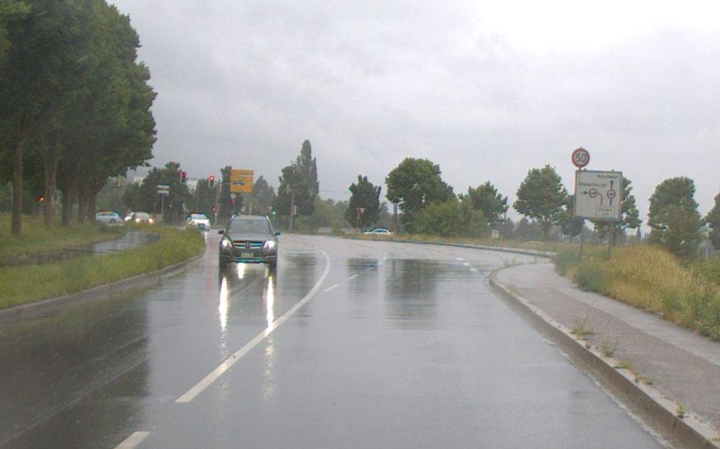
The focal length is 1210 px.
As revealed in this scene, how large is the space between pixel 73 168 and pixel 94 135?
823cm

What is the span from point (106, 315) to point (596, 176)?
60.8ft

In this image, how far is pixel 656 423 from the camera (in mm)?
9600

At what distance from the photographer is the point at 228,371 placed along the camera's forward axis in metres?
12.9

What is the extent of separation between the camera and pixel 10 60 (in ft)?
117

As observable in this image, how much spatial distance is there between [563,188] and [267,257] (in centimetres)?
981

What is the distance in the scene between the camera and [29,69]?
3841 centimetres

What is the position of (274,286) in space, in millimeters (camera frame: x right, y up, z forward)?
(-2749, -1895, 39423)

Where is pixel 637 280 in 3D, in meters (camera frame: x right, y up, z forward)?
(6.45, -1.24, 27.75)

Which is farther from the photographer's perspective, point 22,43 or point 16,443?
point 22,43

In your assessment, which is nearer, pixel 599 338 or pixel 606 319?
pixel 599 338

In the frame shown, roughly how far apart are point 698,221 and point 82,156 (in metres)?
38.8

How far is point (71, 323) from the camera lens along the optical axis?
22.6 m

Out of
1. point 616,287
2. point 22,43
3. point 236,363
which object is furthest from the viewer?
point 22,43

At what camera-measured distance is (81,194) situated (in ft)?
251

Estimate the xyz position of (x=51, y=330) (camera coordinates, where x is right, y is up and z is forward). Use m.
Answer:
(-5.36, -1.76, 21.51)

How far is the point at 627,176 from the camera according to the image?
38511 mm

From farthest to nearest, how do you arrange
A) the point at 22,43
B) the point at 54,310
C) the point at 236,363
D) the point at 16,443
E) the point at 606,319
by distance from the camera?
1. the point at 22,43
2. the point at 54,310
3. the point at 606,319
4. the point at 236,363
5. the point at 16,443

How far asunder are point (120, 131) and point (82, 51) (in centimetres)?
2050

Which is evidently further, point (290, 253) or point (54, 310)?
point (290, 253)

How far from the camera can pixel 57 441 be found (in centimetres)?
870

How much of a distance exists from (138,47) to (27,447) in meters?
59.3

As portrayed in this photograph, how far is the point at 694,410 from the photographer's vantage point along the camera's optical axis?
937 cm
